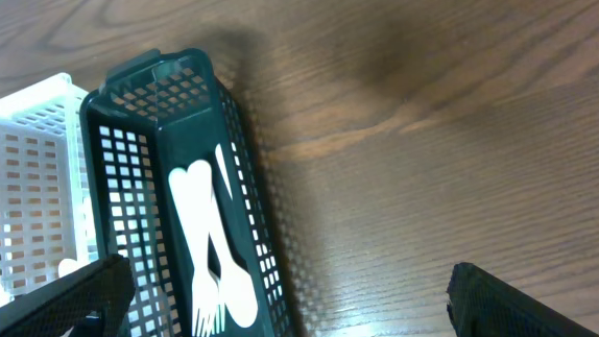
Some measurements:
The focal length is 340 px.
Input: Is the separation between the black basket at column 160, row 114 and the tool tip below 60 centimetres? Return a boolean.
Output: True
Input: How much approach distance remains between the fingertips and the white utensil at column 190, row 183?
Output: Around 21.5 centimetres forward.
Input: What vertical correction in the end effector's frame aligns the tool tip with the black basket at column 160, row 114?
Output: In the gripper frame, the vertical correction needed to align with the black basket at column 160, row 114 is 2.5 centimetres down.
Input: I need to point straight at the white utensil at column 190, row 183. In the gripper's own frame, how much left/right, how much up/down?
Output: The gripper should go 9.5 centimetres to the left and 8.3 centimetres down.
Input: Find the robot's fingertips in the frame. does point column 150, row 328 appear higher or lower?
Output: Point column 150, row 328 is lower in the frame.
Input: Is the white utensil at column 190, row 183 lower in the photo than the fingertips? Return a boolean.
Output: False.
